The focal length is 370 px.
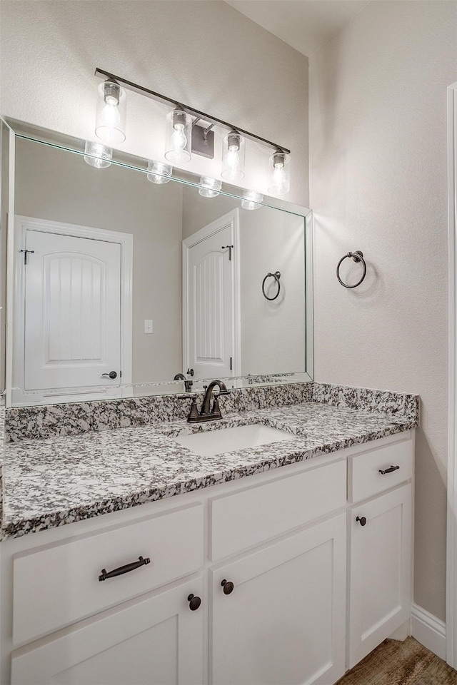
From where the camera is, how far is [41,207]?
126cm

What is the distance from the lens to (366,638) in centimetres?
131

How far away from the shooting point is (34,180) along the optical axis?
1.24 metres

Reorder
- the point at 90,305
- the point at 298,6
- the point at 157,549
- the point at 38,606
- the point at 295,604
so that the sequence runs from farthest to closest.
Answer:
the point at 298,6 → the point at 90,305 → the point at 295,604 → the point at 157,549 → the point at 38,606

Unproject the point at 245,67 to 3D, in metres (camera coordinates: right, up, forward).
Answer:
(0.08, 1.30, 1.76)

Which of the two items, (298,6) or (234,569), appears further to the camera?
(298,6)

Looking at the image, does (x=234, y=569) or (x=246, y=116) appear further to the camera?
(x=246, y=116)

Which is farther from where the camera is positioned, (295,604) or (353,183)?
(353,183)

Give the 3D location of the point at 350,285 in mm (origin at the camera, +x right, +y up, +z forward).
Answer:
(582, 272, 1778)

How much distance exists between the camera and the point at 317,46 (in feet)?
6.32

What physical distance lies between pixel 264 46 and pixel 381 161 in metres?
0.84

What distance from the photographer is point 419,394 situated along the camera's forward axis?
1.50m

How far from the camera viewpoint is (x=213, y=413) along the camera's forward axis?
1.53 meters

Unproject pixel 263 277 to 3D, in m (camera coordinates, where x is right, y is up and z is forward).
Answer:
(0.18, 0.32, 1.85)

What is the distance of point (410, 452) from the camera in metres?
1.49

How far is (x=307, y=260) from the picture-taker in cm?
200

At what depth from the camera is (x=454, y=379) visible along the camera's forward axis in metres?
1.38

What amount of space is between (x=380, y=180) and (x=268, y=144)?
551 millimetres

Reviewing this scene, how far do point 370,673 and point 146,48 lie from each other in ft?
8.26

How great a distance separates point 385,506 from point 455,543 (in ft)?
0.97

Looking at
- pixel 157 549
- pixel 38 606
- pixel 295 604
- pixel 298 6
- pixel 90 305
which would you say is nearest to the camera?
pixel 38 606

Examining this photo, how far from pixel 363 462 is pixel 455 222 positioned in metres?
0.95

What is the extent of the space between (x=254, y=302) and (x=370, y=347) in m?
0.57
